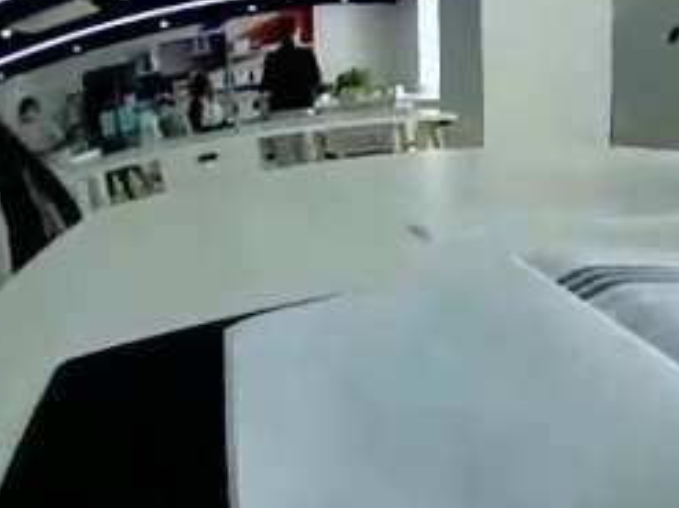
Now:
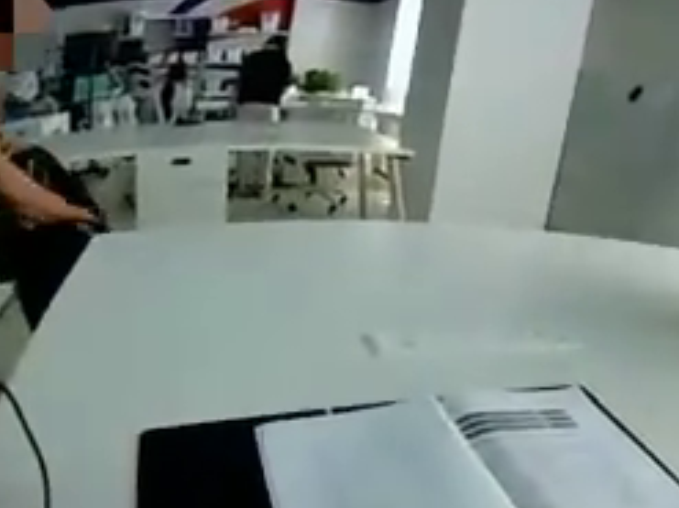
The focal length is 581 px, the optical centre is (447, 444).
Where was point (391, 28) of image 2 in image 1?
[415, 22]
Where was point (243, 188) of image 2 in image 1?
hidden
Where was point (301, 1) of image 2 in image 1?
[318, 11]
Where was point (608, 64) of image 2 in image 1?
[641, 9]
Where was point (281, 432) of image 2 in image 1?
[265, 327]
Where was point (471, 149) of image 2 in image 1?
[517, 111]
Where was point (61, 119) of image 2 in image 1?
[92, 154]
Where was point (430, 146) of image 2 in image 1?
[473, 114]
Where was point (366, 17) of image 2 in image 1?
[388, 17]
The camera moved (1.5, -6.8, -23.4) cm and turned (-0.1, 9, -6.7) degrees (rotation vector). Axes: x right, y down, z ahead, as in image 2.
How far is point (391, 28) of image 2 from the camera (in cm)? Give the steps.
Match in image 1: (415, 22)
Lens distortion: too large to triangulate
Estimated depth ≈ 565.5 cm
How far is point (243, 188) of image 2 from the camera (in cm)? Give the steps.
Match in image 1: hidden, so can't triangulate
Estimated depth ≈ 418.3 cm
